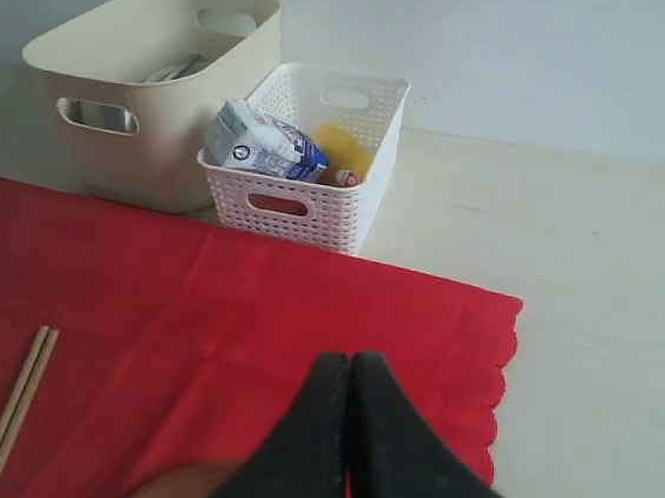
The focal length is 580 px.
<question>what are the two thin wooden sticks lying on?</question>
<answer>they're lying on the red cloth.</answer>
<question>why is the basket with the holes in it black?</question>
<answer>it's not black, it's white.</answer>
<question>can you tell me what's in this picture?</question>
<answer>a dark gripper reaches over a table with a red cloth, two wooden sticks, a white basket holding a carton and something yellow, and a beige bin behind.</answer>
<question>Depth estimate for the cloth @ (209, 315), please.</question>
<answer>464 mm</answer>
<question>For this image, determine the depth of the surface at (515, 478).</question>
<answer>368 mm</answer>
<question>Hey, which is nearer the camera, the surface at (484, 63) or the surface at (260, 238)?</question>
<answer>the surface at (260, 238)</answer>
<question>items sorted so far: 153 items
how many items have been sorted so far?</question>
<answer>153 items have been sorted so far.</answer>
